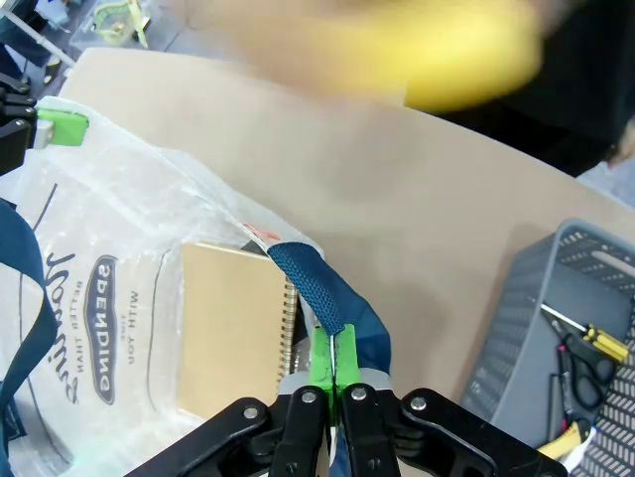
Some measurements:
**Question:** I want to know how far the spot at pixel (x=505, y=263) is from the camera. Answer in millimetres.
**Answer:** 327

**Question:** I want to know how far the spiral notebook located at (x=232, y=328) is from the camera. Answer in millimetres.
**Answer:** 338

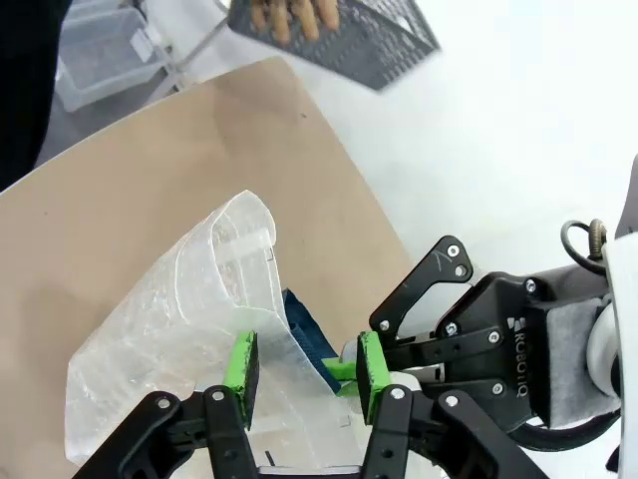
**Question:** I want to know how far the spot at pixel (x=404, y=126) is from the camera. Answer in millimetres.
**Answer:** 1160

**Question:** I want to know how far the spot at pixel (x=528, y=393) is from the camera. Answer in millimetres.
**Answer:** 138

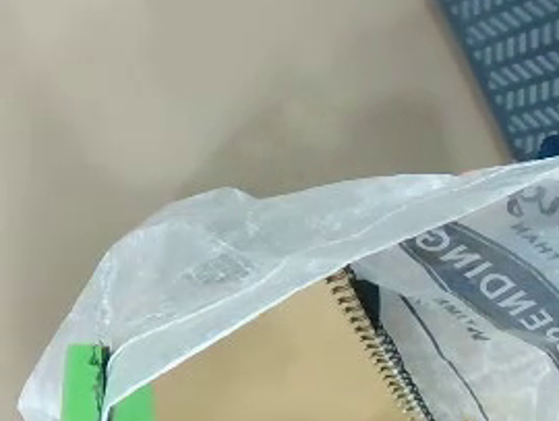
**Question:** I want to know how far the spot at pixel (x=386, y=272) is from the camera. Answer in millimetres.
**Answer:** 368

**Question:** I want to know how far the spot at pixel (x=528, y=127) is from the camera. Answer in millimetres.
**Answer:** 470

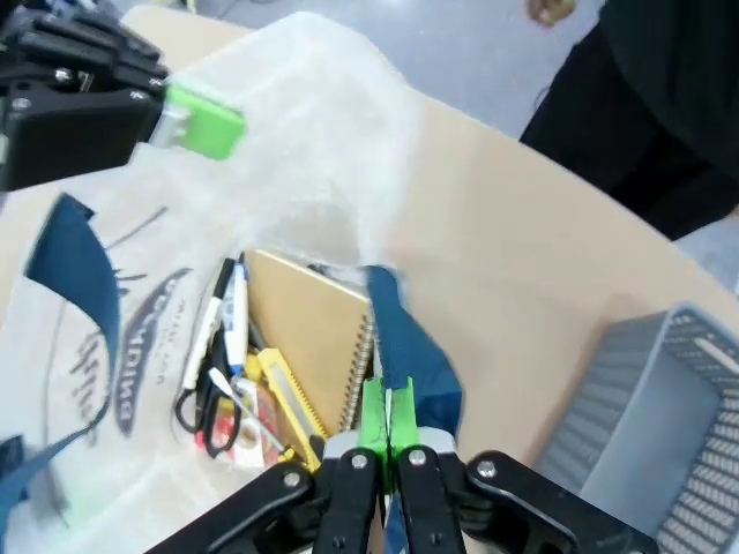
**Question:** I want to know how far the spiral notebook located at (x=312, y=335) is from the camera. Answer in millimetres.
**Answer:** 328

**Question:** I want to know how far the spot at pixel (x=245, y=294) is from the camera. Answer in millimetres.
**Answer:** 339

